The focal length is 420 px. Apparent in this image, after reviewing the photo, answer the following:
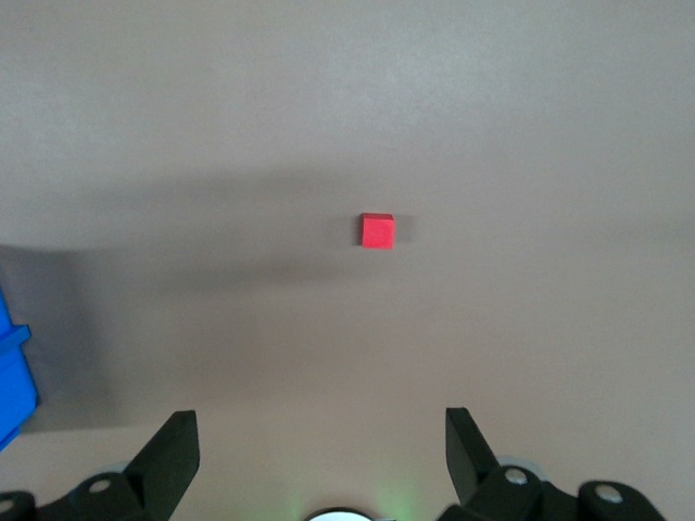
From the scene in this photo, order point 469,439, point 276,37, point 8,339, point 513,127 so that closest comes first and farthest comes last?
point 469,439
point 276,37
point 513,127
point 8,339

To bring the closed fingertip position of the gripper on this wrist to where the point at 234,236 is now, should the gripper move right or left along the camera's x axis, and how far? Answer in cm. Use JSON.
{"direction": "left", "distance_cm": 13.2}

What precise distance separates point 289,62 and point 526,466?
0.657m

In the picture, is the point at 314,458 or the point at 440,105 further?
the point at 314,458

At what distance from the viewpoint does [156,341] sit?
56.1 cm

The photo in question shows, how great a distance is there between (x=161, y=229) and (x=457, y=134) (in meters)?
0.372

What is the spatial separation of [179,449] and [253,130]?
408 millimetres

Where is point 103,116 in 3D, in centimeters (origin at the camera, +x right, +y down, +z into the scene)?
(-27.7, -16.4, 46.9)

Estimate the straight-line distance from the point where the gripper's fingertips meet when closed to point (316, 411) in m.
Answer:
0.466

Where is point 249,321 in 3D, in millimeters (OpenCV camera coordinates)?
(-133, 79, 554)

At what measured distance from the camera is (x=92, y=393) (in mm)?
585

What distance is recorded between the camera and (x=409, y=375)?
1.919 feet

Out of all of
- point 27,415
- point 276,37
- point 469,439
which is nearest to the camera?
point 469,439

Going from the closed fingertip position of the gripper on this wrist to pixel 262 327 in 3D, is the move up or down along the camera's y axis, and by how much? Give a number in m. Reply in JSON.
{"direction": "down", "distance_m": 0.026}

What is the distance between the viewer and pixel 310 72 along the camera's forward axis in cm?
46.0

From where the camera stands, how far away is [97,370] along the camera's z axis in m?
0.573

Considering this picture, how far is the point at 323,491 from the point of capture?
0.649 meters

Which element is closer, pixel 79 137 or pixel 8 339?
pixel 79 137

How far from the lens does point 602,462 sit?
643 millimetres

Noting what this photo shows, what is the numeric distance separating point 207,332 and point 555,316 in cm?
46.5

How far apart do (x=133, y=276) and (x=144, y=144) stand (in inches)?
6.52

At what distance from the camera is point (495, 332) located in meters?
0.567

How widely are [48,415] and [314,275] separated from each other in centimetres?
44.0

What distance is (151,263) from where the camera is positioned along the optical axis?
0.525m

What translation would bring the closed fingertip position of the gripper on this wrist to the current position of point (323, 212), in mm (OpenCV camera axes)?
(-22, -120, 347)

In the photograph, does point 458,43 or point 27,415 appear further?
point 27,415

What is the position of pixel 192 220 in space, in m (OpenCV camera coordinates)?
(-0.191, -0.050, 0.510)
